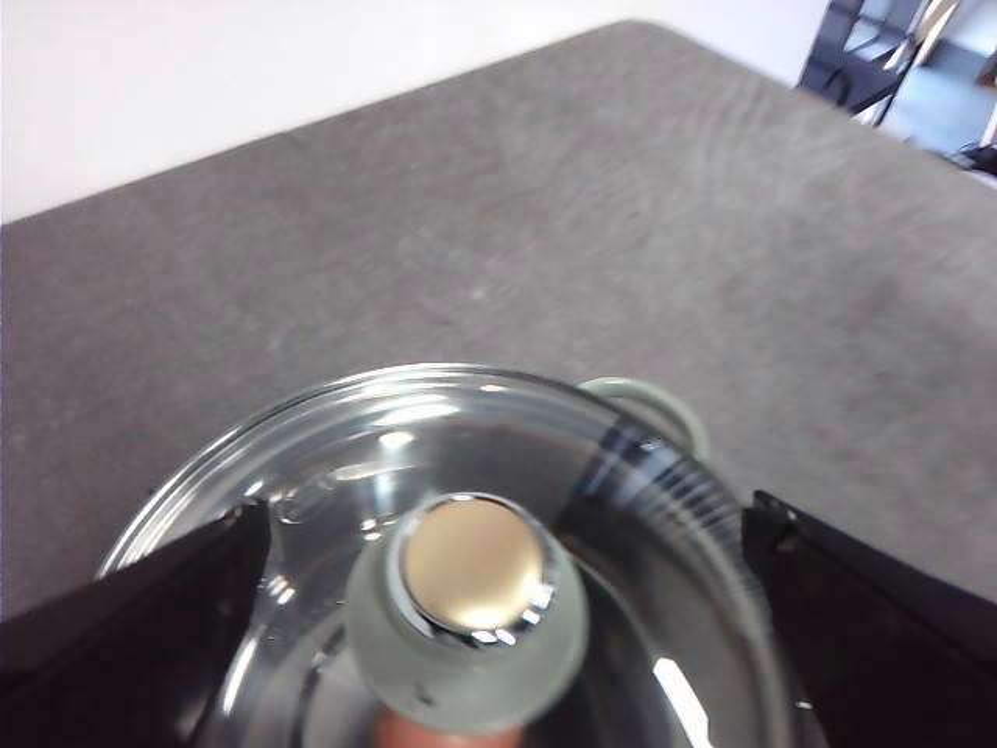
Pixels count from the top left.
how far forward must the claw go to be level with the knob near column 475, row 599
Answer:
4.2 centimeters
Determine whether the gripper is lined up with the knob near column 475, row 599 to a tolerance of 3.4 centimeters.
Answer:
No
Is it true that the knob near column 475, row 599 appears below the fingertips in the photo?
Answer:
Yes
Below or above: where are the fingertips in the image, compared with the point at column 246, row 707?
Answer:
Above
